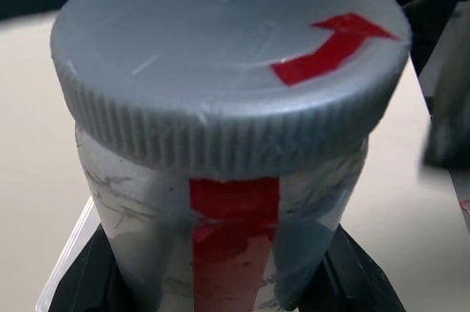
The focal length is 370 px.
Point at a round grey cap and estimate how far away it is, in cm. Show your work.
Pixel: (226, 76)
Endpoints: (58, 75), (399, 75)
Size in pixels = 399 - 58 = 341 px
Actual size: about 4.8 cm
Depth = focal length * actual size / size in pixels = 370 * 4.8 / 341 = 5.2 cm
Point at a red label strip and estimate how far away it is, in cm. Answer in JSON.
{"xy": [233, 242], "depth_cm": 6.4}
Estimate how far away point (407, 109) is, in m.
0.37
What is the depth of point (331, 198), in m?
0.06
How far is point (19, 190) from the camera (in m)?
0.30
